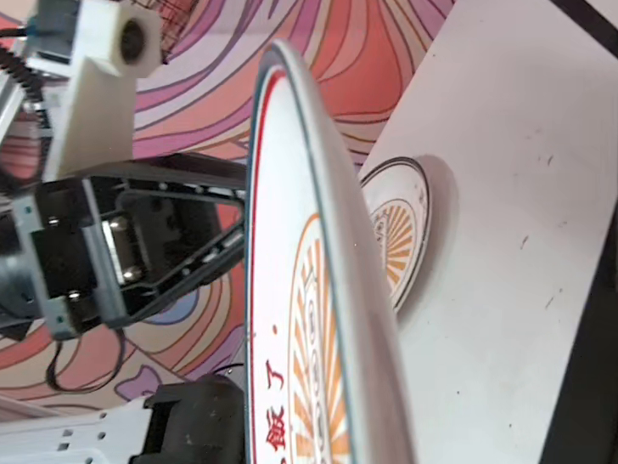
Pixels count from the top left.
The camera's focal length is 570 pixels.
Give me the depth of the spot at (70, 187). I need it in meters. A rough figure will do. 0.27 m
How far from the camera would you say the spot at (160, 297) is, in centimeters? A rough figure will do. 27 cm
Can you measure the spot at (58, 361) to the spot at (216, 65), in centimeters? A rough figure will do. 41 cm
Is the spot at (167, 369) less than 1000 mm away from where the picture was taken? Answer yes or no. yes
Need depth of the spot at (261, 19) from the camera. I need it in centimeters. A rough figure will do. 70 cm
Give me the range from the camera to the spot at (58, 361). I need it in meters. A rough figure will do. 0.80 m
